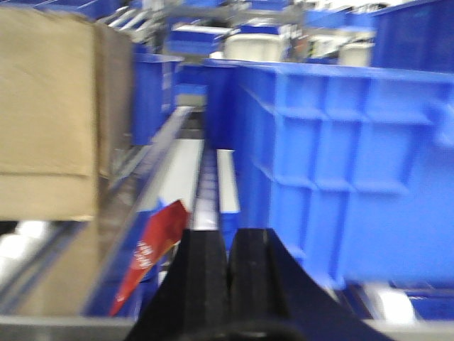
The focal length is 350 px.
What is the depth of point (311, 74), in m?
0.228
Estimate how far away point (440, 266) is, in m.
0.284
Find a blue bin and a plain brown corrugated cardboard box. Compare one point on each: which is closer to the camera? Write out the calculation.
Blue bin: pixel (415, 30), depth ≈ 75.5 cm
Plain brown corrugated cardboard box: pixel (65, 106), depth ≈ 32.2 cm
Depths: 32.2 < 75.5
Closer to the camera: plain brown corrugated cardboard box
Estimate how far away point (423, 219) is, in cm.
26.8
